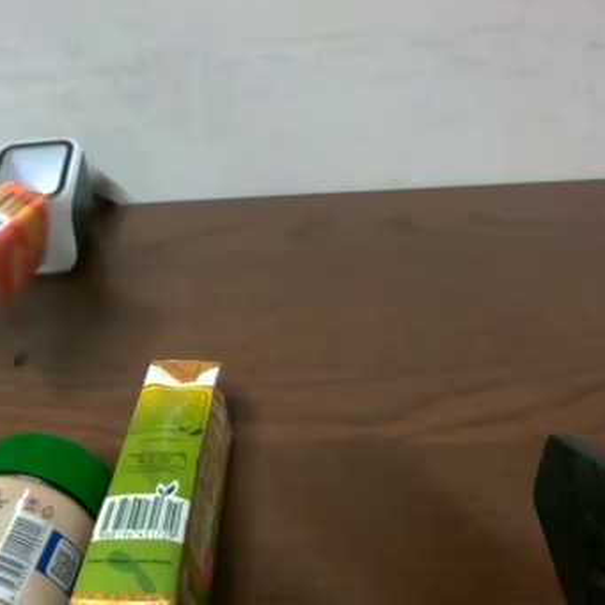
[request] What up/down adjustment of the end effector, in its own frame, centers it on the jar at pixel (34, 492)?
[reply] The gripper should go 9.6 centimetres down.
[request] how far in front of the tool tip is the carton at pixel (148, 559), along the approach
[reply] 7.2 centimetres from the fingertips.
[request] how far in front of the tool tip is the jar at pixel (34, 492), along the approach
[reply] 9.8 centimetres from the fingertips.
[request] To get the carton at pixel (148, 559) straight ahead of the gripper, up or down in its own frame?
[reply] Shift down.
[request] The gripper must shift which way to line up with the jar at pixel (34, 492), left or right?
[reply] Left for the jar at pixel (34, 492).
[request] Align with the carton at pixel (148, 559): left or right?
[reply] Left for the carton at pixel (148, 559).
